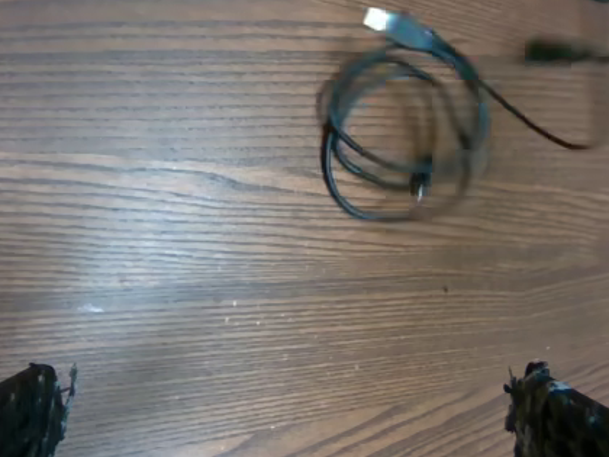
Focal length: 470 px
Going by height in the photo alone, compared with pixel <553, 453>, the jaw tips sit higher.
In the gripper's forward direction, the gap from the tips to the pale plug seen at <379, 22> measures 31 cm.
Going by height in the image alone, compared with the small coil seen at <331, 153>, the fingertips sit lower.
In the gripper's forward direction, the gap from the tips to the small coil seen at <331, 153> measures 24 cm.
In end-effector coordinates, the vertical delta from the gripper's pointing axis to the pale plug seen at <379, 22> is 5 cm up.
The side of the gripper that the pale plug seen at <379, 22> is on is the right.
